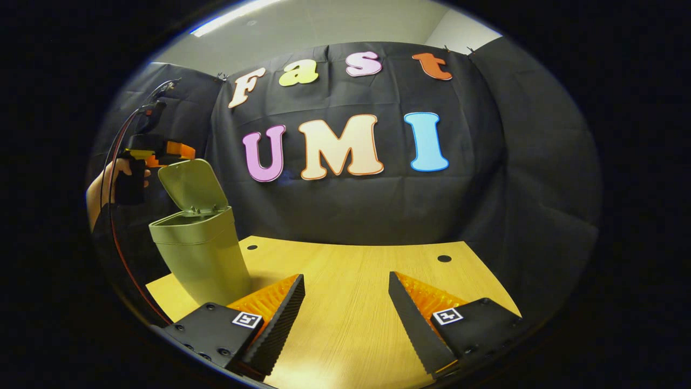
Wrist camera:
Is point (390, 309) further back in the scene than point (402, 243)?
No

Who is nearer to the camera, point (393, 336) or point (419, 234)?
Point (393, 336)

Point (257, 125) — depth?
29.5 inches

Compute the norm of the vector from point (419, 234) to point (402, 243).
3.0 inches

